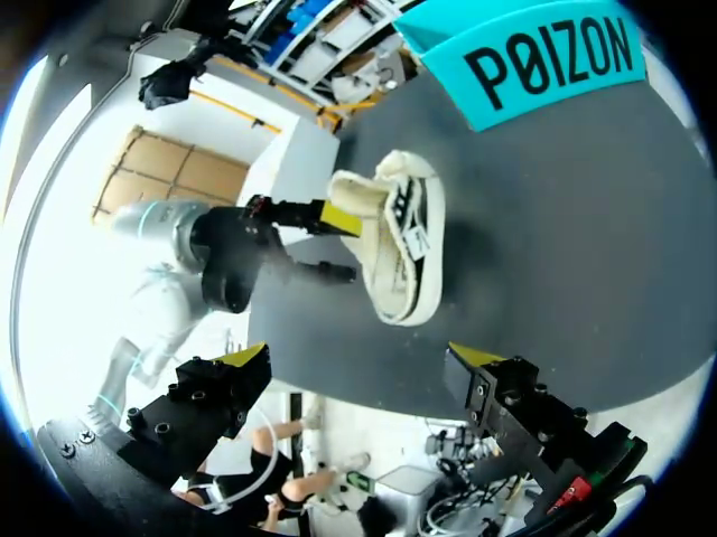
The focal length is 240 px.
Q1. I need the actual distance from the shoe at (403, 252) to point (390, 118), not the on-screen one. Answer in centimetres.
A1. Roughly 38.3 cm

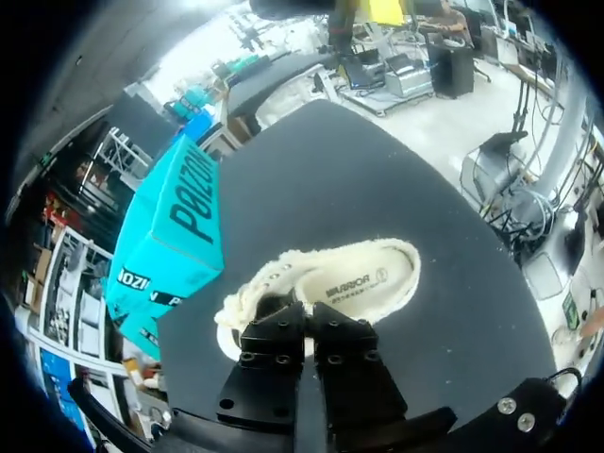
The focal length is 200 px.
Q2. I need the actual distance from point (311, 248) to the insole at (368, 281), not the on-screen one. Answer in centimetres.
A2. Roughly 10.6 cm

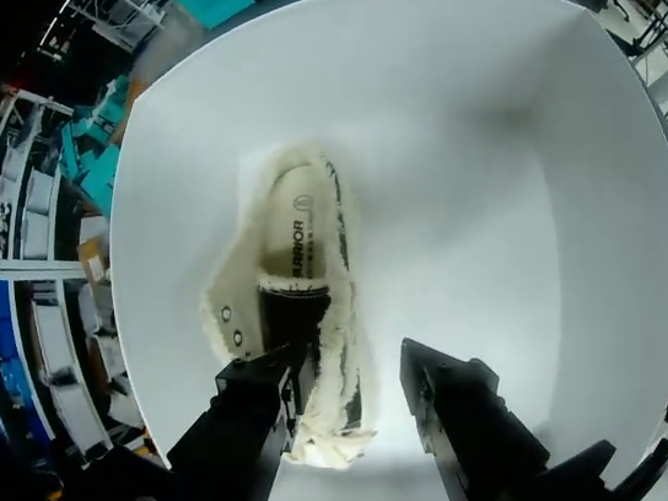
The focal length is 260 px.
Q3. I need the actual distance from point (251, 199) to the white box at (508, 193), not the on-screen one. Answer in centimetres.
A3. Roughly 23.2 cm

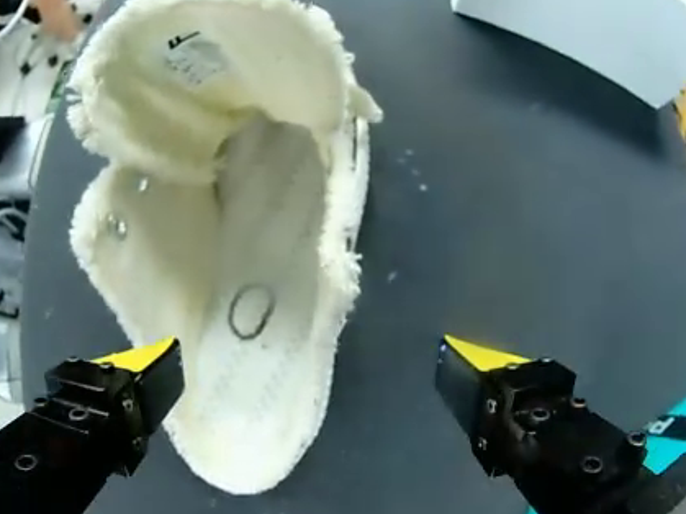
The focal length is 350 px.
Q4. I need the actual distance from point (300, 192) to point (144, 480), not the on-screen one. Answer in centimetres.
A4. Roughly 21.5 cm

